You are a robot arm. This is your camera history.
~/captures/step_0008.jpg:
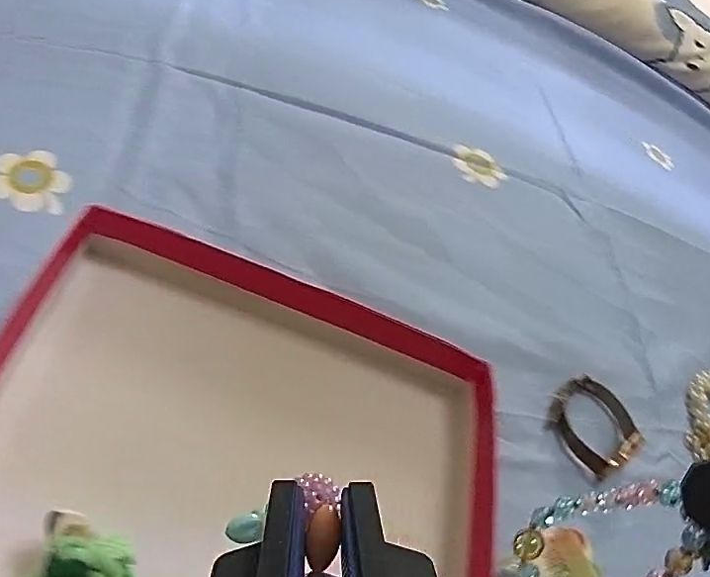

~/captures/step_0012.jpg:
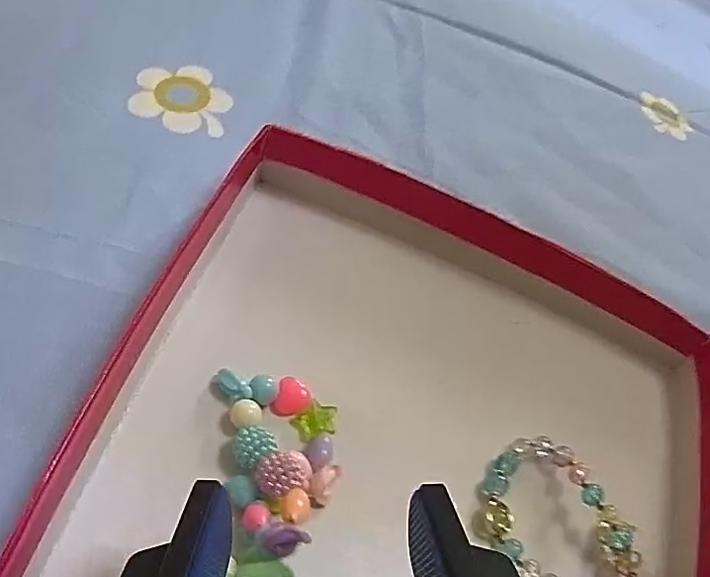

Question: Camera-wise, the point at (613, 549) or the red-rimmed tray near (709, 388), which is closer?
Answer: point at (613, 549)

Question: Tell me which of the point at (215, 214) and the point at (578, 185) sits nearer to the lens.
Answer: point at (215, 214)

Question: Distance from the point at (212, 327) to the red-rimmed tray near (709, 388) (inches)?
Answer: 7.9

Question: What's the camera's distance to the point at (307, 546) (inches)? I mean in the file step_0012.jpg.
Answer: 6.5

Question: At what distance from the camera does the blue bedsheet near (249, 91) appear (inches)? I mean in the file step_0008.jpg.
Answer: 16.0

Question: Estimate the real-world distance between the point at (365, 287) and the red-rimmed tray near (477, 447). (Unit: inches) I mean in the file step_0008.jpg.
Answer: 4.2

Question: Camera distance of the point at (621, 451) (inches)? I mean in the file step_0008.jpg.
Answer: 12.6

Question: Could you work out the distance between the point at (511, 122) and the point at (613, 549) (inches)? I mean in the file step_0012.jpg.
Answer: 8.6

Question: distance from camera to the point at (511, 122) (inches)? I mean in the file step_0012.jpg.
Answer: 12.3

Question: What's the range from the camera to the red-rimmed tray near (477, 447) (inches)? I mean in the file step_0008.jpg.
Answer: 10.9

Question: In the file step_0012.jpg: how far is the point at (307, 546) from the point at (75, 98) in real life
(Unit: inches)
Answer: 8.2

